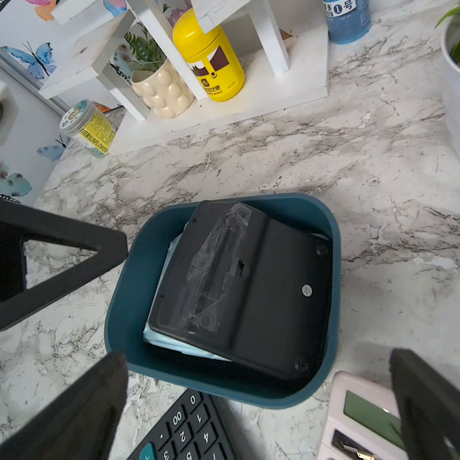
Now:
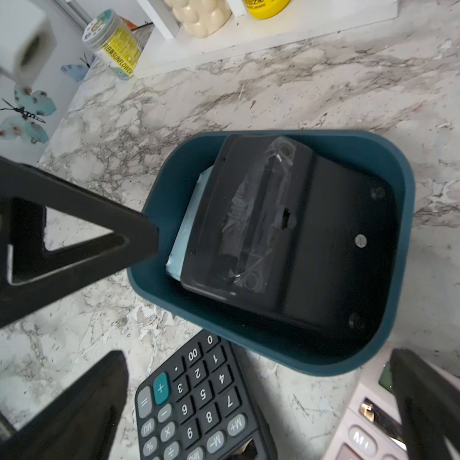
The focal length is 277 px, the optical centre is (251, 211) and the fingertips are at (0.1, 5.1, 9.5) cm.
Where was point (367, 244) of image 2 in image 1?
[313, 292]
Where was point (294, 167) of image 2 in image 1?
[248, 227]
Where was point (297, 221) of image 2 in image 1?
[250, 272]
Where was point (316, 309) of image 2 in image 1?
[276, 356]
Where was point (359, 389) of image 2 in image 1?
[329, 422]
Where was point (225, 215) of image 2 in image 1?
[190, 266]
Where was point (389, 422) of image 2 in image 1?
[356, 449]
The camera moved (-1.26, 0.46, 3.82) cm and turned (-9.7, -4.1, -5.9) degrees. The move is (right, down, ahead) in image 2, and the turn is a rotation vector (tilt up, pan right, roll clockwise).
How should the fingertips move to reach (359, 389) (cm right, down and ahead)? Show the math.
Same point in image 1: (329, 422)
Lens distortion: small
Without the rotation = (329, 422) rotated by (9.7, 4.1, 5.9) degrees = (323, 366)
Parallax in x = 323 - 359 = -36 px
Pixels from centre = 323 - 251 = 72 px
Depth = (focal length · move right - pixels from centre · move ahead) / parallax = (277 · (-1.26) - 72 · 3.82) / (-36) = (-349.02 - 275.04) / (-36) = -624.06 / (-36) = 17.3 cm
Right of the camera ≈ 6.7 cm
Down from the camera ≈ 10.4 cm
Offset = (right, down, depth) - fingertips = (6.7, 10.4, 17.3) - (0.1, 5.1, 9.5) = (6.6, 5.3, 7.8) cm
Between the fingers? no
